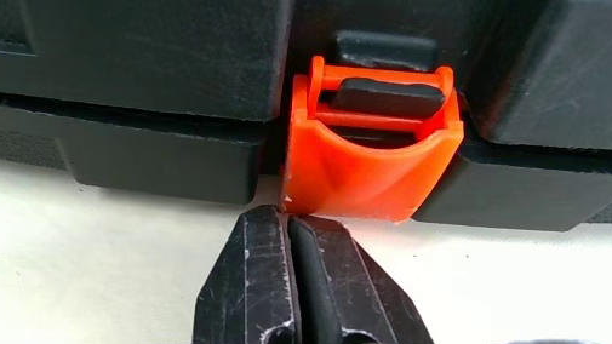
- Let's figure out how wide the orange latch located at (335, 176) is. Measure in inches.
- Something like 1 in.
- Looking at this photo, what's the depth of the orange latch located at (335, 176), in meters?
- Approximately 0.08 m.
